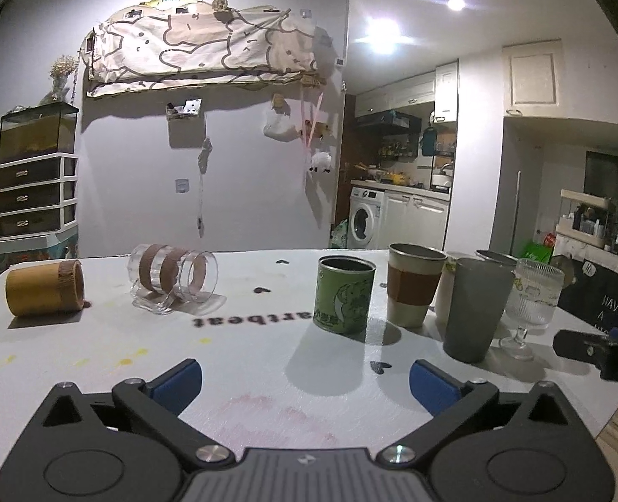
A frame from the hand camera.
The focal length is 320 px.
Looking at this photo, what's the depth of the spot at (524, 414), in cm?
around 6.2 cm
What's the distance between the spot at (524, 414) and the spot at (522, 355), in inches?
around 14.0 in
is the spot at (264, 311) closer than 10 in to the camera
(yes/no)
no
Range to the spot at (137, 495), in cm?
around 3.8 cm
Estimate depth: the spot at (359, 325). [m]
around 0.384 m
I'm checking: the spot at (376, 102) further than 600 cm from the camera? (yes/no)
no
